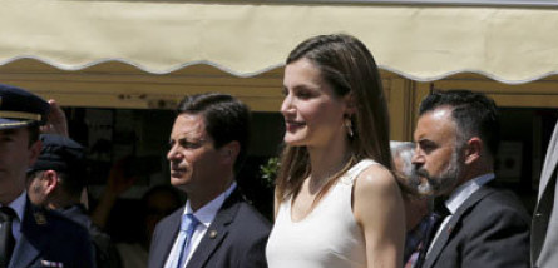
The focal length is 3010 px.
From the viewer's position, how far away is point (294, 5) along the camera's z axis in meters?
13.1

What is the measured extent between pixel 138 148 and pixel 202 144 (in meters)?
5.92

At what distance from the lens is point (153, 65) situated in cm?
1337

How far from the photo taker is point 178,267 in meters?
11.0

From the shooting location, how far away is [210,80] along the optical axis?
1700 cm

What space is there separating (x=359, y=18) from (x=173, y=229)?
6.32ft

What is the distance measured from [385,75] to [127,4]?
3523 millimetres

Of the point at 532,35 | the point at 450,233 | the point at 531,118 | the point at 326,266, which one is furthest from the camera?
the point at 531,118

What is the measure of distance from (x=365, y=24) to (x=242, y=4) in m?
0.63

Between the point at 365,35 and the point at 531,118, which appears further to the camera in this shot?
the point at 531,118

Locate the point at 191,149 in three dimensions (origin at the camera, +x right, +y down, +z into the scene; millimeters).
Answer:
(-328, 59, 11277)

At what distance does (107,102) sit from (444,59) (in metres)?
4.71

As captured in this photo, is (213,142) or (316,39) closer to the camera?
(316,39)

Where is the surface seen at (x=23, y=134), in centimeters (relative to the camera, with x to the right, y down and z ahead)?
(-89, 0, 1051)

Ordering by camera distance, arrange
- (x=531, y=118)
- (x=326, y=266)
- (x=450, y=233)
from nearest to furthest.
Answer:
(x=326, y=266) < (x=450, y=233) < (x=531, y=118)

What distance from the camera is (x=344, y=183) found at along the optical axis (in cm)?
795

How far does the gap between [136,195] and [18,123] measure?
6.54m

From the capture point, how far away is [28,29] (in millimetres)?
13490

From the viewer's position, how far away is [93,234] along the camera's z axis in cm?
1301

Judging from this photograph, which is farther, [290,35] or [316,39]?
[290,35]

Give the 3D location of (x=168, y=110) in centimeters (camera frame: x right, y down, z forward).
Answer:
(-63, -13, 1716)

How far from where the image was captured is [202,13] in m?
13.2

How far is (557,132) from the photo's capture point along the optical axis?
5.94 metres
